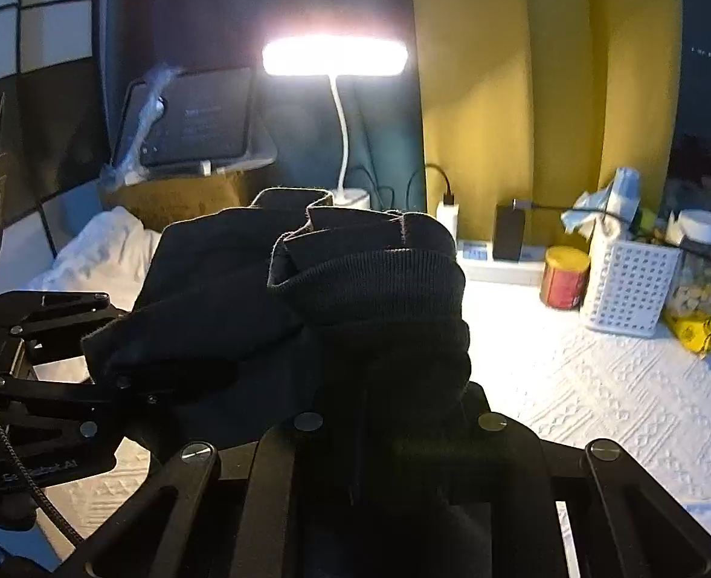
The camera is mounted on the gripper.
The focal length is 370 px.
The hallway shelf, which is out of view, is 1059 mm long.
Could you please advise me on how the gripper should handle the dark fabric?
Please hold the folded fabric gently but securely, and move it slowly so that it doesn't unfold or snag.
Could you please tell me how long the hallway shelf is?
1059 mm.
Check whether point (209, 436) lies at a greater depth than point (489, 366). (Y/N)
N
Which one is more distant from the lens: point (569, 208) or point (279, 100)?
Point (279, 100)
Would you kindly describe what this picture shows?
Black robotic grippers are at a bundle of dark folded fabric above a white textured surface, with a lit lamp, yellow and dark curtains, a white perforated basket and a red container with a yellow lid behind it.
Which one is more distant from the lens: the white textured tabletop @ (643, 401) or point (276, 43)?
Point (276, 43)
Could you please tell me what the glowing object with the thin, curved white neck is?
It is a white desk lamp that is switched on.
